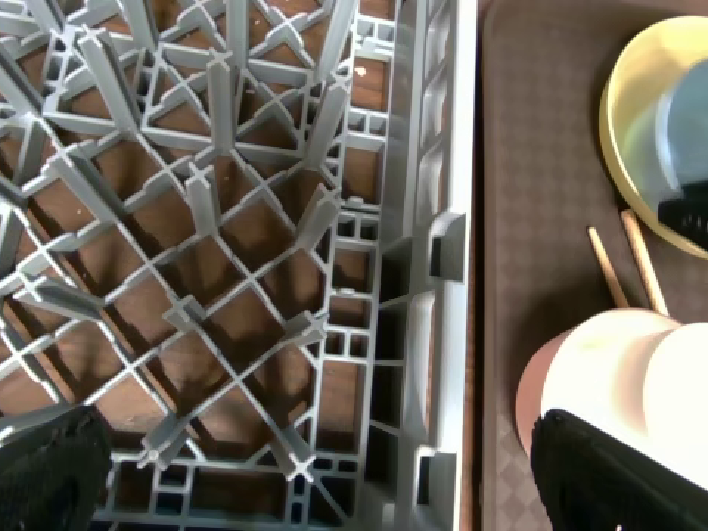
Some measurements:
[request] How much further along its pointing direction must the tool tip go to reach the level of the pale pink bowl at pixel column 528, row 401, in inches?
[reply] Close to 5.3 inches.
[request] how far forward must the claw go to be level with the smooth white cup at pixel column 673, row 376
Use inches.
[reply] Around 3.8 inches to go.
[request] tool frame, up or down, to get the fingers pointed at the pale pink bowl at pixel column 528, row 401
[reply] For pointing at the pale pink bowl at pixel column 528, row 401, the required vertical shift in the end effector's frame is down.
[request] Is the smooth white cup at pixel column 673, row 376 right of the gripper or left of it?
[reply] It's right for the smooth white cup at pixel column 673, row 376.
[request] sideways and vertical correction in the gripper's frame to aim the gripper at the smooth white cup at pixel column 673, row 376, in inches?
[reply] Aligning the claw with the smooth white cup at pixel column 673, row 376 in the end effector's frame takes 6.2 inches right and 2.5 inches down.
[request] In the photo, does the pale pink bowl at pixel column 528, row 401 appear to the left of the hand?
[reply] No
